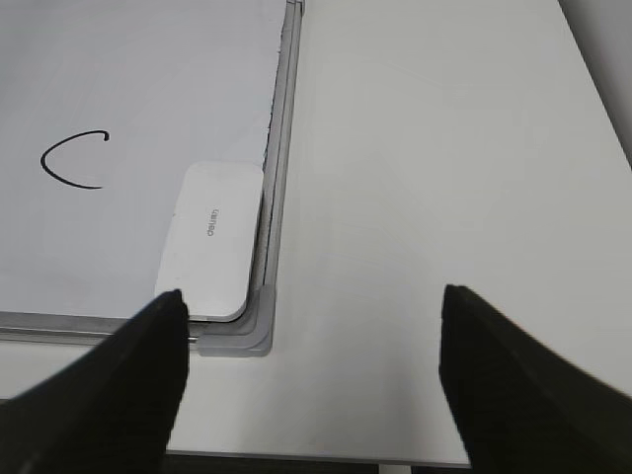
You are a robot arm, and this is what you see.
the surface at x=45, y=276 to the surface at x=560, y=201 straight line: 414 mm
viewer distance to the surface at x=131, y=425: 85 mm
deeper of the surface at x=160, y=418 and the surface at x=356, y=190: The surface at x=356, y=190
depth at the surface at x=45, y=276: 354 mm
the surface at x=560, y=201 depth (from camera): 420 mm
dist the surface at x=160, y=418 to the surface at x=356, y=190: 332 mm
